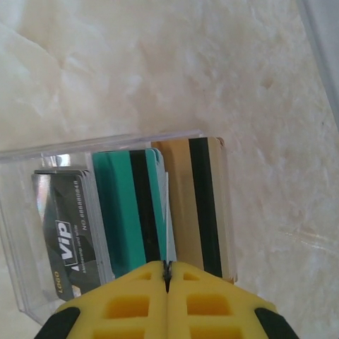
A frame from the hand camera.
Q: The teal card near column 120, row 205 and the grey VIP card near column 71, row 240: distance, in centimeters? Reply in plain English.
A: The Euclidean distance from the teal card near column 120, row 205 to the grey VIP card near column 71, row 240 measures 3.6 cm.
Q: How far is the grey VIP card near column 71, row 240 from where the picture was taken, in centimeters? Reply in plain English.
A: Seen from the camera, the grey VIP card near column 71, row 240 lies at a depth of 15.6 cm.
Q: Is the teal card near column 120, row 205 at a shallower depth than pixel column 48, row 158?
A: yes
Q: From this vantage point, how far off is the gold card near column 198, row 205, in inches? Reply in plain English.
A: From the lens, the gold card near column 198, row 205 is about 6.3 in away.
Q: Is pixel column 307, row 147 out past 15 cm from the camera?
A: yes
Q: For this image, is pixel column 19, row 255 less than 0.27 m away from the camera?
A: yes
